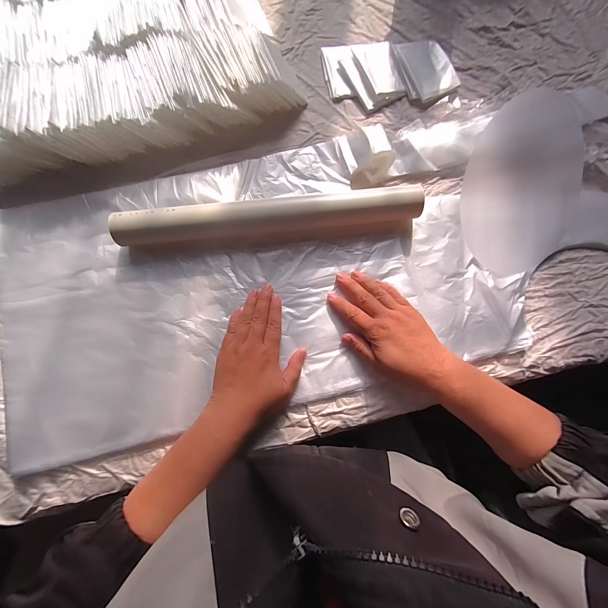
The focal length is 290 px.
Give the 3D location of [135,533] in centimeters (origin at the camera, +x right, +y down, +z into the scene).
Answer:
(-13.8, 18.8, 23.4)

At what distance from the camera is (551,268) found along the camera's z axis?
364 millimetres

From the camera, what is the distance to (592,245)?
0.363m

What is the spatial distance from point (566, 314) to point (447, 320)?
0.492ft

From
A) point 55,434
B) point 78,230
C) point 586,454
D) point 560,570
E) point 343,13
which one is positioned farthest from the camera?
point 343,13

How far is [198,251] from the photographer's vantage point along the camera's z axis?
0.351 meters

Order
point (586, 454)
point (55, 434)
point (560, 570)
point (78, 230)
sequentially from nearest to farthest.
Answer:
point (560, 570), point (586, 454), point (55, 434), point (78, 230)

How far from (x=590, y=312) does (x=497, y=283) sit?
0.395ft

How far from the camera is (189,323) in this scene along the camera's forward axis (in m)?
0.342

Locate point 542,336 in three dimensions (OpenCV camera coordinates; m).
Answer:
(0.292, 0.040, 0.348)

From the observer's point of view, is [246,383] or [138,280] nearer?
[246,383]

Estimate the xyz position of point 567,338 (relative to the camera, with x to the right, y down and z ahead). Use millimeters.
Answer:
(321, 42, 347)

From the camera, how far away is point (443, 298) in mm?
350

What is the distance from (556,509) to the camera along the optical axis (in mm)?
248

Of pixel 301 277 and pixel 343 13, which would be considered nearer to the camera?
pixel 301 277

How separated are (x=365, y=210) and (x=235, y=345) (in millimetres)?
221

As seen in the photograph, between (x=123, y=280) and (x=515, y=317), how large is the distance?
0.476m

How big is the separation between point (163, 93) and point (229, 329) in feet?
0.947

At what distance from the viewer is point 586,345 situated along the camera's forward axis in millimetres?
351

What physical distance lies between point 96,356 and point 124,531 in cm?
18.3

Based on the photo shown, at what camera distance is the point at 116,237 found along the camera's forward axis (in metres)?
0.328

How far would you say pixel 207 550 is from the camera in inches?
7.56
